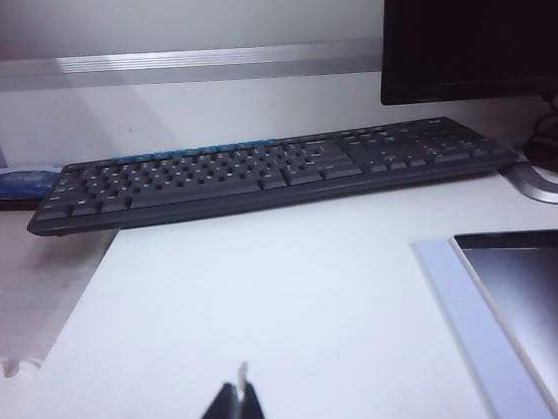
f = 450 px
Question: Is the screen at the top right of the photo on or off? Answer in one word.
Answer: off

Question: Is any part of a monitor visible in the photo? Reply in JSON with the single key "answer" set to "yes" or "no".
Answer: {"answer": "yes"}

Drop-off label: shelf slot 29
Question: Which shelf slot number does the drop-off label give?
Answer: slot 29

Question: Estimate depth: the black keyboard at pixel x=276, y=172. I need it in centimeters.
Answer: 40.9 cm.

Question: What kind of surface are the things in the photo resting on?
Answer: a white desk

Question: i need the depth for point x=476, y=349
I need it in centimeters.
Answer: 24.2 cm.

